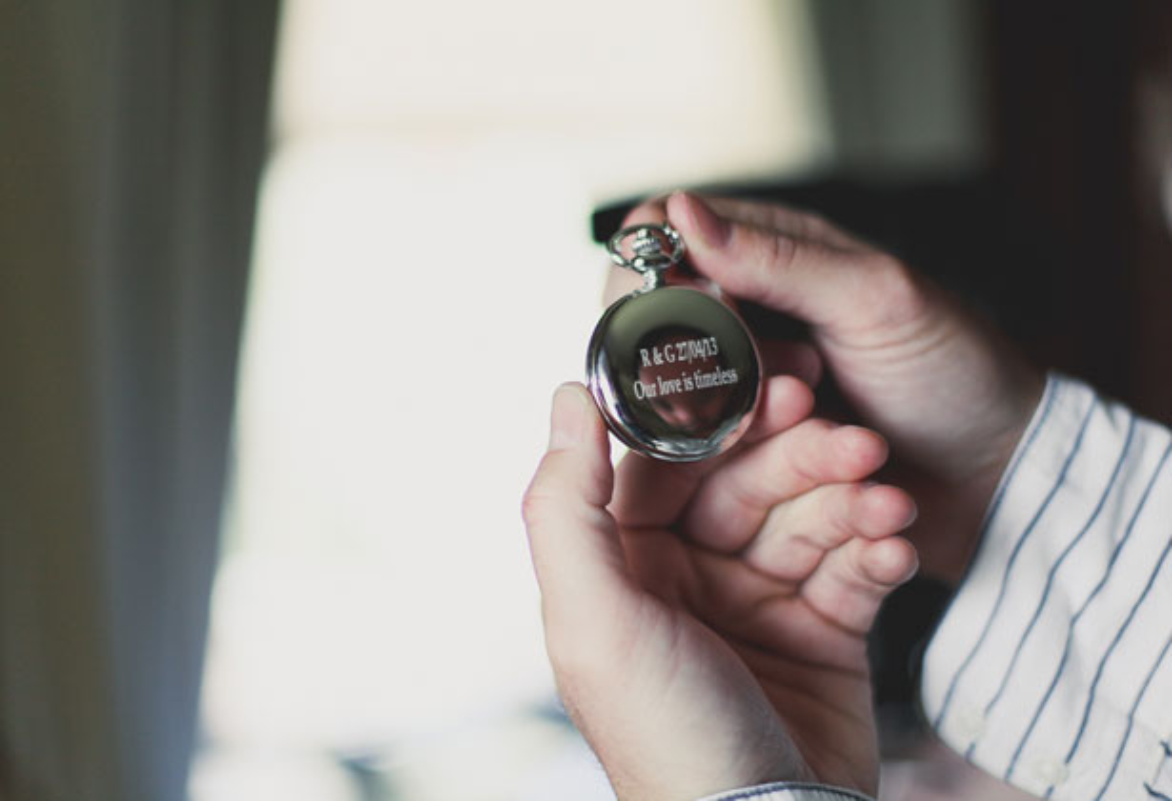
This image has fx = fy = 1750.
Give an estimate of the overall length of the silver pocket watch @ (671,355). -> 2.5 inches
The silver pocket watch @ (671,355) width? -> 1.7 inches
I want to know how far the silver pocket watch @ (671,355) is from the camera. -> 17.9 inches
